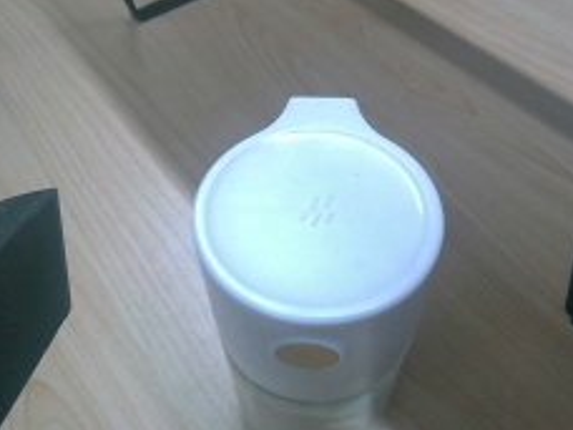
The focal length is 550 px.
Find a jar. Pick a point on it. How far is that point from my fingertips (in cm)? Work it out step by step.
Where the fingertips would meet: pixel (311, 215), depth ≈ 11.2 cm
Jar: pixel (317, 260), depth ≈ 17.7 cm
Ahead = object depth - fingertip depth = 17.7 - 11.2 = 6.5 cm
Right of the fingertips ≈ 0.8 cm
Down from the fingertips ≈ 1.9 cm
Distance = √(ahead² + right² + down²) = √(6.5² + 0.8² + 1.9²) = 6.8 cm
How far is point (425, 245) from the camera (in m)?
0.178
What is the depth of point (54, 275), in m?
0.092
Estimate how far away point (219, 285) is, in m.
0.178
